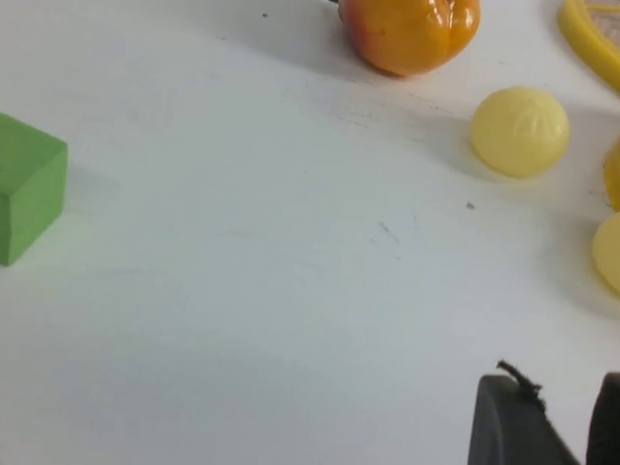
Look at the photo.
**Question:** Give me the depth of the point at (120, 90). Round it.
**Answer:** Roughly 13 inches from the viewpoint.

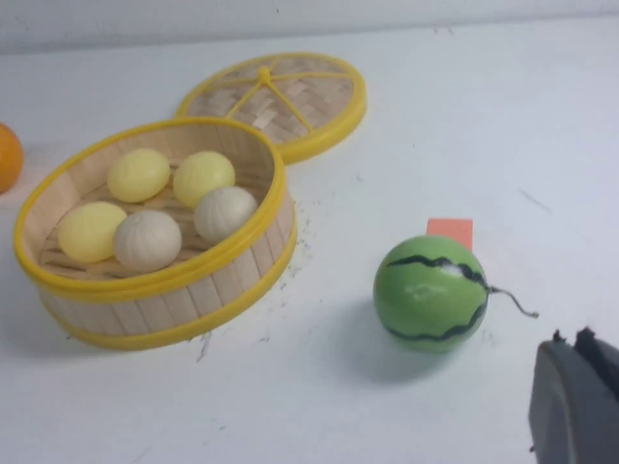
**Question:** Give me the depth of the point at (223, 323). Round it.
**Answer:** Roughly 18 inches from the viewpoint.

